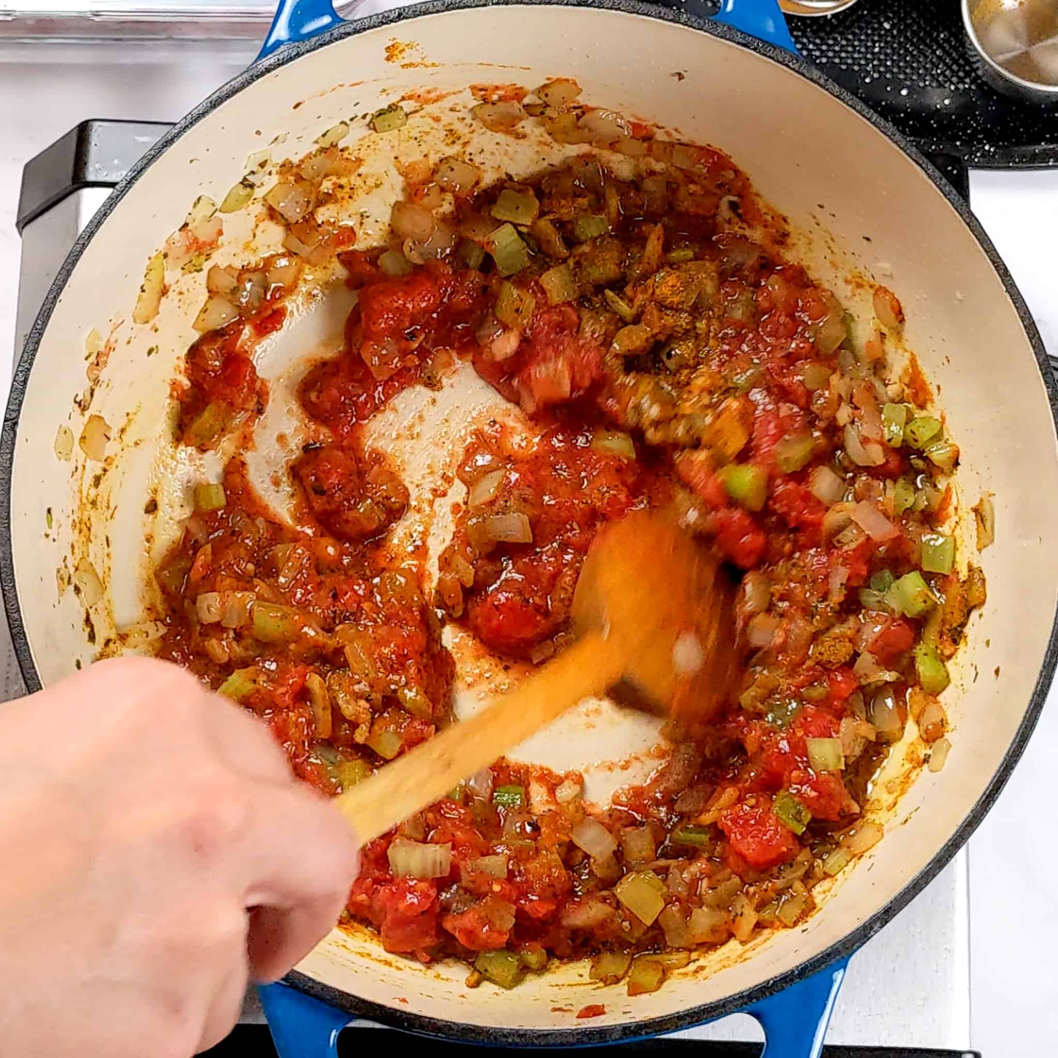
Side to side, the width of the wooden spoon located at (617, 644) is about 2 inches.
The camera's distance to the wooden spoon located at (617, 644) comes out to 19 inches.
